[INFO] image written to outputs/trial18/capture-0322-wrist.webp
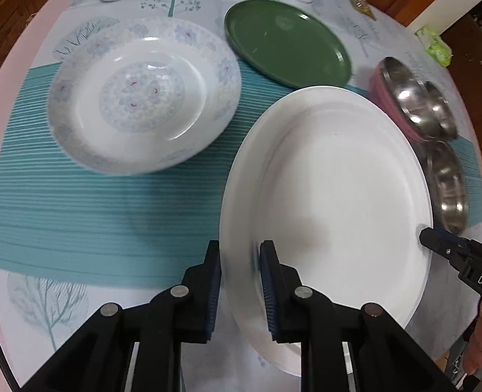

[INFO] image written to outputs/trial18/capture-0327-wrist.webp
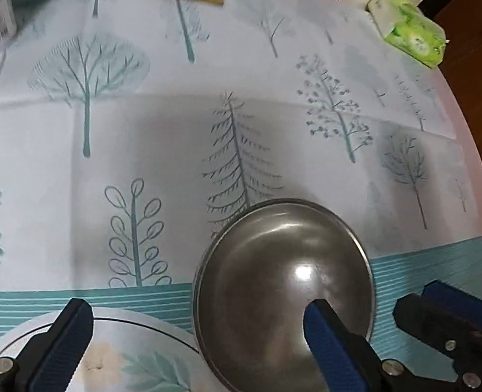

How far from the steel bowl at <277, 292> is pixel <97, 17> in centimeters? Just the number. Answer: 27.7
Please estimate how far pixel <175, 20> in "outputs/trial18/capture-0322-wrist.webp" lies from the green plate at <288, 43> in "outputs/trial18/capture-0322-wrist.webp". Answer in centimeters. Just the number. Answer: 14.8
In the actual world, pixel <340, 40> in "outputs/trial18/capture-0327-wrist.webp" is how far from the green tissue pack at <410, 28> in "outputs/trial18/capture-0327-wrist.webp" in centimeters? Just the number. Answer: 16.9
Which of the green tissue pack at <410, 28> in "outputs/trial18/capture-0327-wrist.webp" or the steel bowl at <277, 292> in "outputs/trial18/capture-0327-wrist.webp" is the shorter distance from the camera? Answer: steel bowl
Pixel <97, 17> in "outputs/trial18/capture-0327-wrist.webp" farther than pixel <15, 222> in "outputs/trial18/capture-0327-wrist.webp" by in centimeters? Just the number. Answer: 7.6
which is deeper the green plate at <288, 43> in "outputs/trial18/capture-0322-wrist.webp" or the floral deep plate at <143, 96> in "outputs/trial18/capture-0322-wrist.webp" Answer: green plate
